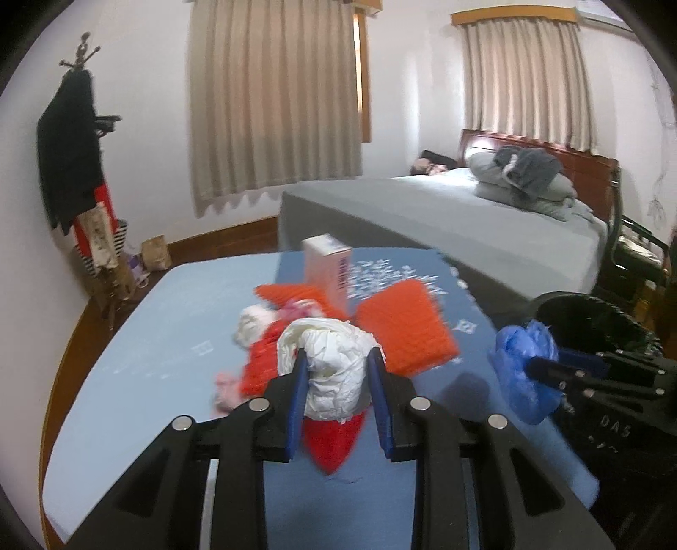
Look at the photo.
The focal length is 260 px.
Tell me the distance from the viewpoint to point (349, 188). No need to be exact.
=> about 1.46 metres
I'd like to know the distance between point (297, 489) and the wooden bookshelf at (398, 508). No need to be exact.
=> I can't find the wooden bookshelf in this picture.
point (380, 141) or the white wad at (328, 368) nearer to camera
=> the white wad at (328, 368)
